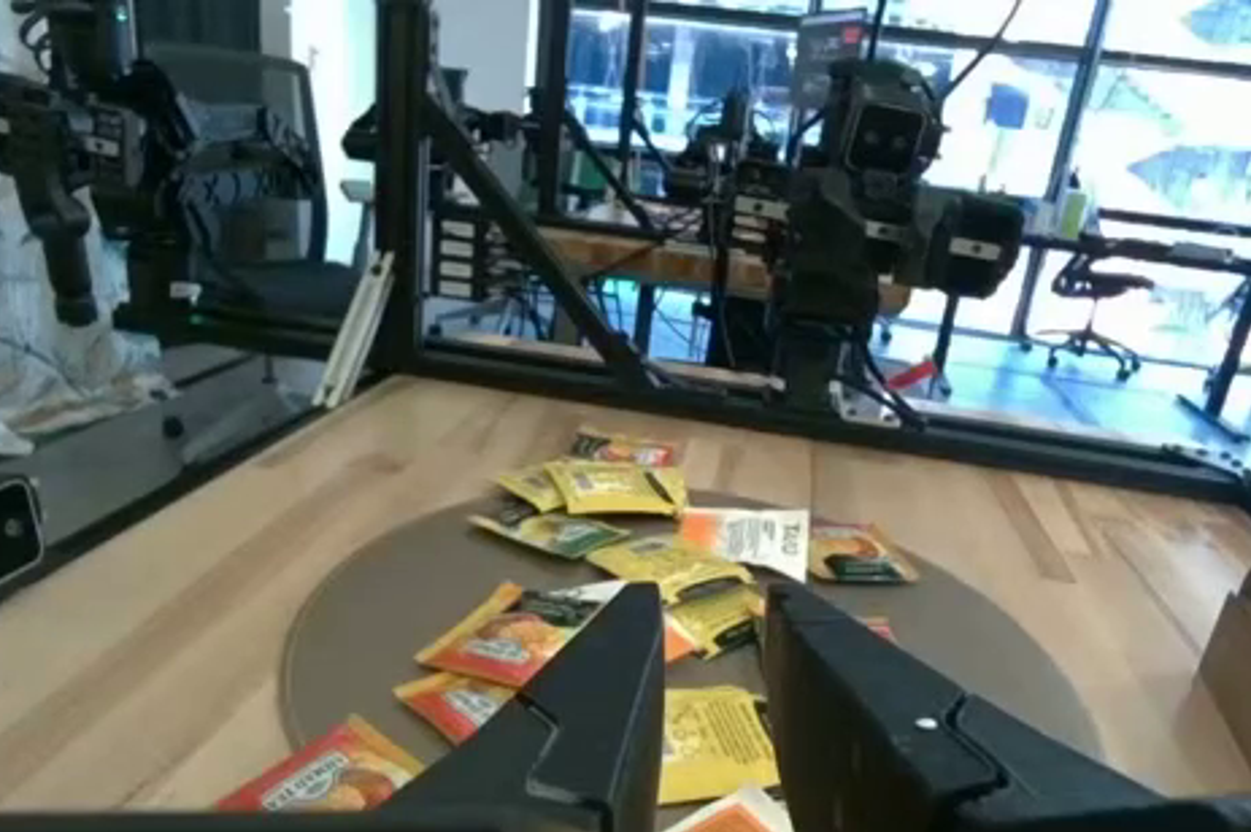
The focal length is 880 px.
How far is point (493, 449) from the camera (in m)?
0.642
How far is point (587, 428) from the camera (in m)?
0.699
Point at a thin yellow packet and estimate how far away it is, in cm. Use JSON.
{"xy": [606, 487], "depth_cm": 56.0}
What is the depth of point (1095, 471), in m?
0.731
